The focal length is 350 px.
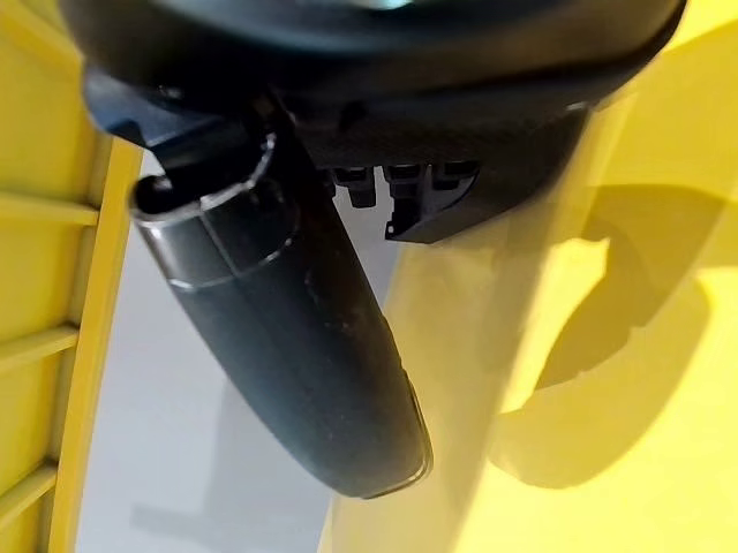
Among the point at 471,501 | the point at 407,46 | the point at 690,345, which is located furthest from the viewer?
the point at 471,501

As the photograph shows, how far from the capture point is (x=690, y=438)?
0.201ft

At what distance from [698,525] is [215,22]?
0.10 meters

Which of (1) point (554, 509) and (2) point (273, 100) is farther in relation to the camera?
(1) point (554, 509)

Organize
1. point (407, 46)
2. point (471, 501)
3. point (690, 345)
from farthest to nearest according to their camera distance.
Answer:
1. point (471, 501)
2. point (690, 345)
3. point (407, 46)

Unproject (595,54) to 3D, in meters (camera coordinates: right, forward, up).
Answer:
(0.028, 0.043, 0.029)

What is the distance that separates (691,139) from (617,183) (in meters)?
0.02

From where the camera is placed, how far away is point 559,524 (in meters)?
0.08

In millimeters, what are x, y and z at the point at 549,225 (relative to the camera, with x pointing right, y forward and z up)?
(56, 109, 20)

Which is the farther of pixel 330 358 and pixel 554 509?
pixel 554 509

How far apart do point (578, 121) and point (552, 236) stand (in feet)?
0.10

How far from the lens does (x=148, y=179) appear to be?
5.0cm

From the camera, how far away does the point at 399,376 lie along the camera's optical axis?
2.97 inches

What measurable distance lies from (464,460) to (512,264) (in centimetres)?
7.1

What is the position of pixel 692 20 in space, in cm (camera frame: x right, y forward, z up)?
(7.3, 7.6, 6.0)

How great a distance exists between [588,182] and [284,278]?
9.1 cm

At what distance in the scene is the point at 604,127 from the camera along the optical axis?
9.5 centimetres

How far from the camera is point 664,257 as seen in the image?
0.236 feet

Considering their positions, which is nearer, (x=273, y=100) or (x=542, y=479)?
(x=273, y=100)

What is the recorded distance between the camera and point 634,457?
0.228 feet

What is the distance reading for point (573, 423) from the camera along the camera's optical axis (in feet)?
0.27

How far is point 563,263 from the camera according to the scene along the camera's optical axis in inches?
3.89

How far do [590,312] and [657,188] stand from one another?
0.101 ft
